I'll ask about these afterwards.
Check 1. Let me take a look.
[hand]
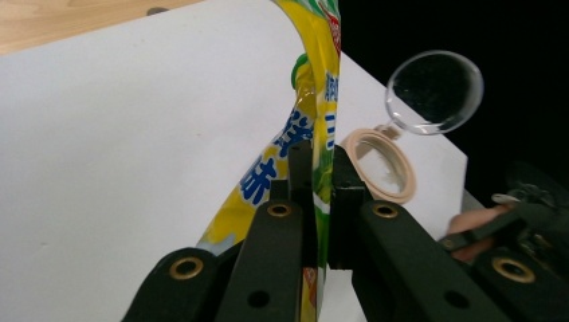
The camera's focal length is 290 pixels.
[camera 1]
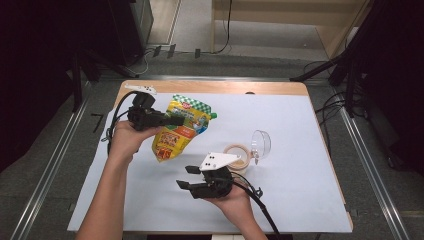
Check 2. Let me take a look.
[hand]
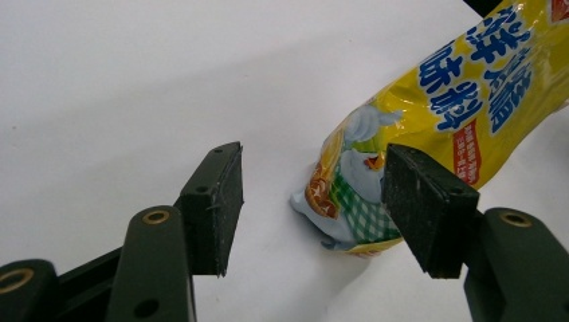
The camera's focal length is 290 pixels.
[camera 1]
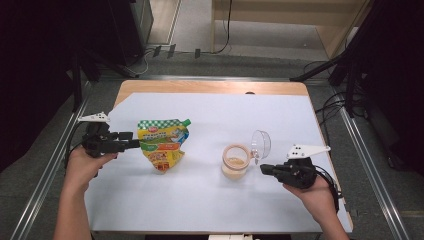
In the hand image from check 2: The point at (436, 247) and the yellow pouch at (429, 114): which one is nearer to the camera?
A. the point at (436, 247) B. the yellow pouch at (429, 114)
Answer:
A. the point at (436, 247)
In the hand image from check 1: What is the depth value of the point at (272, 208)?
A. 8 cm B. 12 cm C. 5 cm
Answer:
A. 8 cm
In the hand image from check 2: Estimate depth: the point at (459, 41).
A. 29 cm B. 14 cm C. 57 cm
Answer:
B. 14 cm
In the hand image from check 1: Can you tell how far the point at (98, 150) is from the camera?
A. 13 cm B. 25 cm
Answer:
B. 25 cm
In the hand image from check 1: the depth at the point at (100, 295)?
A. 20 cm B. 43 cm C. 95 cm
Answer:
A. 20 cm
